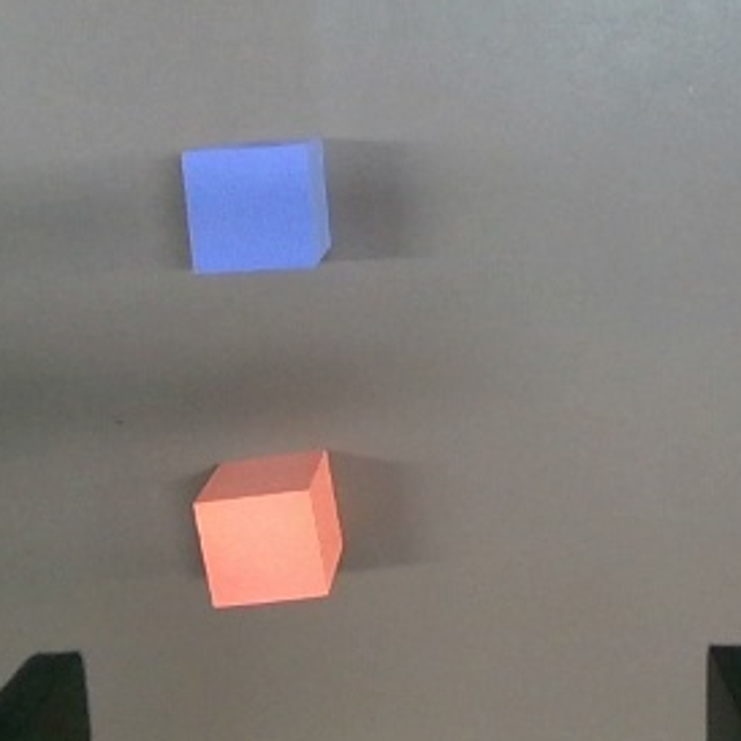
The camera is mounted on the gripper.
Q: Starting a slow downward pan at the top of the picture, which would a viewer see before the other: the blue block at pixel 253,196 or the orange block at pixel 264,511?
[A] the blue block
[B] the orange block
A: [A]
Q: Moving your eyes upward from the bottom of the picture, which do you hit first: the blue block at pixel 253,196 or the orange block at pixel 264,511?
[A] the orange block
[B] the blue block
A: [A]
